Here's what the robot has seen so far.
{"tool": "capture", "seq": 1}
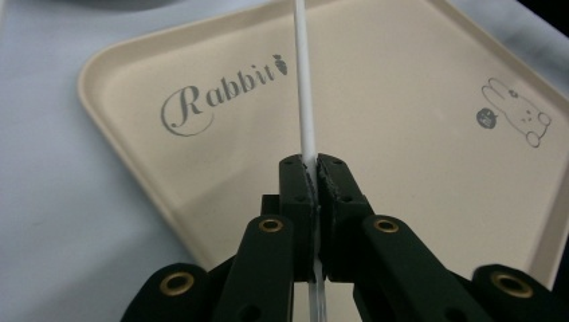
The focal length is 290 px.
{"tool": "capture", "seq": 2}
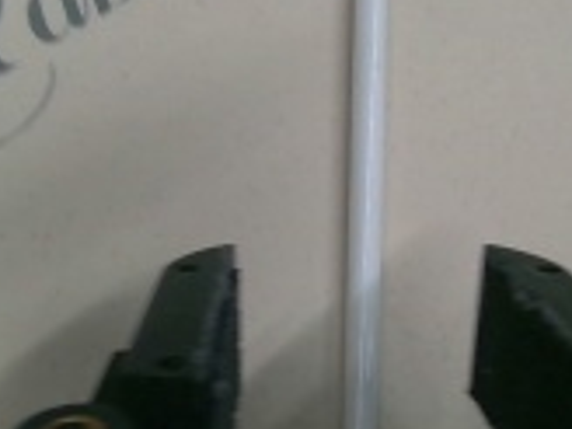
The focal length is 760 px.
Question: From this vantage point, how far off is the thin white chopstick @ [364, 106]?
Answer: 15.2 centimeters

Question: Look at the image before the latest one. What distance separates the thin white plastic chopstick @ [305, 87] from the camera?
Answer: 13.7 centimeters

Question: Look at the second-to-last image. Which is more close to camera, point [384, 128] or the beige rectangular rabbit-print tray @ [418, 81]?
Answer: point [384, 128]

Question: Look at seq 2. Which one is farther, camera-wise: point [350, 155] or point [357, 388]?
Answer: point [350, 155]

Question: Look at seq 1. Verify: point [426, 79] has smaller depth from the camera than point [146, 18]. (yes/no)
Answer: no

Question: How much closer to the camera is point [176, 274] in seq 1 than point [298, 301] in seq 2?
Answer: 7.3 centimeters

